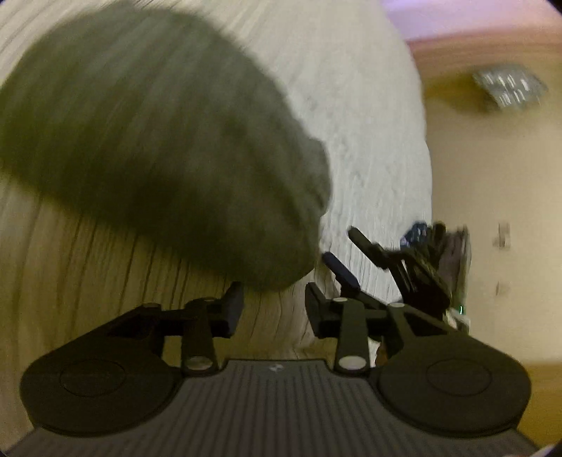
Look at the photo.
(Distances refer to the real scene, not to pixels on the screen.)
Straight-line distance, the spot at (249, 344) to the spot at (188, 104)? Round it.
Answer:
~17 cm
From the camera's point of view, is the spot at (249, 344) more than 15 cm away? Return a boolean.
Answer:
true
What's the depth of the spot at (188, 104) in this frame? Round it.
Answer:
Estimated at 13 cm.
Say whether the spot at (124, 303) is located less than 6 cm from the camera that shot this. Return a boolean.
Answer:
false
